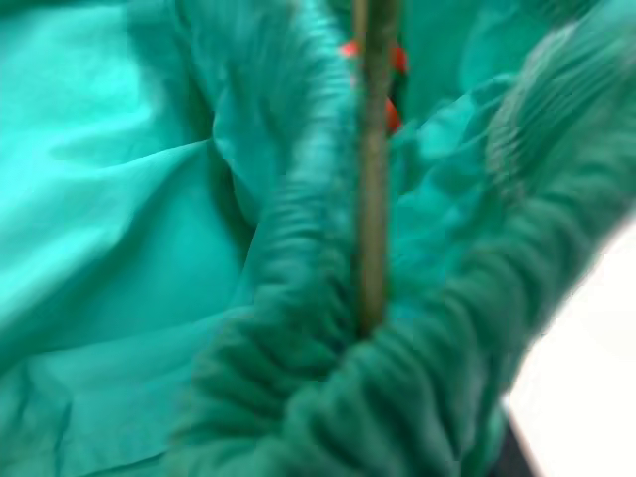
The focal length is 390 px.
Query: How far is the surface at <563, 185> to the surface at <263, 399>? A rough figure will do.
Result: 7 cm.
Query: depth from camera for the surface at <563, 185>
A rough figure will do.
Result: 7 cm.
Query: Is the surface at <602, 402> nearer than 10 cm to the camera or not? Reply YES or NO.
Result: NO.
